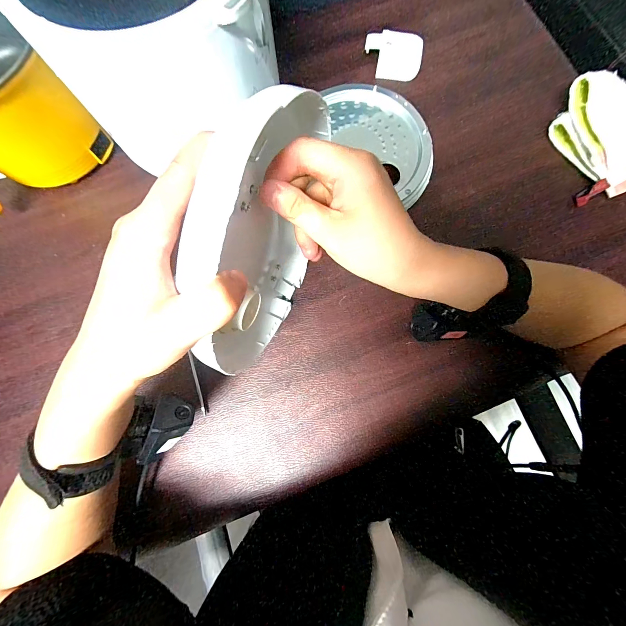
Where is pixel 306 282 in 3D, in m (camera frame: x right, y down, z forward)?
(-0.008, -0.037, 0.346)

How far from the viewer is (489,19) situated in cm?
44.6

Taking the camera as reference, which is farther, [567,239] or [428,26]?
[428,26]

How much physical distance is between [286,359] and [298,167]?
8.25 inches

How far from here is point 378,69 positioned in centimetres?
40.7

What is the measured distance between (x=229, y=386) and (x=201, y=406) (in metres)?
0.035

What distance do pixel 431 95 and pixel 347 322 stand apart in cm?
35.4

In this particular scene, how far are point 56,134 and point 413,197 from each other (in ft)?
1.400

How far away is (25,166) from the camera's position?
1.105ft

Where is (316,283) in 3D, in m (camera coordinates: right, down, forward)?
(0.004, -0.035, 0.346)

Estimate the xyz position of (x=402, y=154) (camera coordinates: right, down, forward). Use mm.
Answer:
(115, -204, 369)

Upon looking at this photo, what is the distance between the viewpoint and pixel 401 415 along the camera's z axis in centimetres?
32.2

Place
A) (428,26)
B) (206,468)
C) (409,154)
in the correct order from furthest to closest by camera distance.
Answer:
(428,26), (409,154), (206,468)

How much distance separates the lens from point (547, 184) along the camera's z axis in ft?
1.209

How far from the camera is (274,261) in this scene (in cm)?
28.6

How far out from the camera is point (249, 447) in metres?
0.314

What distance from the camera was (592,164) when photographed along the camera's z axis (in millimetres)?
362

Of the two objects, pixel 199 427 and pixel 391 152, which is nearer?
pixel 199 427

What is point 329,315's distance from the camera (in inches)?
13.38

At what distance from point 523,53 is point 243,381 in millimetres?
616

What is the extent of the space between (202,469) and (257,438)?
0.218 ft

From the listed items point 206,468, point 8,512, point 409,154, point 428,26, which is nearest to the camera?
point 8,512
